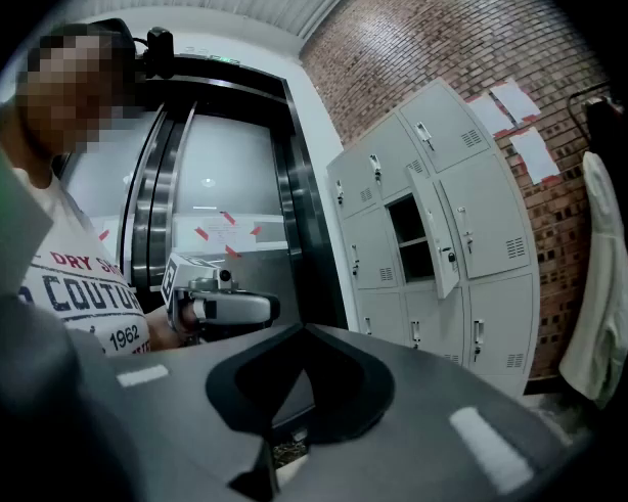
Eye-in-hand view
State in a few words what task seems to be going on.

Opening or closing a locker

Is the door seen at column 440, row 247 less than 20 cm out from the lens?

no

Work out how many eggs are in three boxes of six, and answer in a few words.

Eighteen eggs

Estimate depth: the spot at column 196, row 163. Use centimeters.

75.4 cm

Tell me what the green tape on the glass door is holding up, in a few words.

The tape is red; it holds paper.

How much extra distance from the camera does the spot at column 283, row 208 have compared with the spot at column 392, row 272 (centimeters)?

30.8 cm

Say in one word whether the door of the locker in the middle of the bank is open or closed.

Open

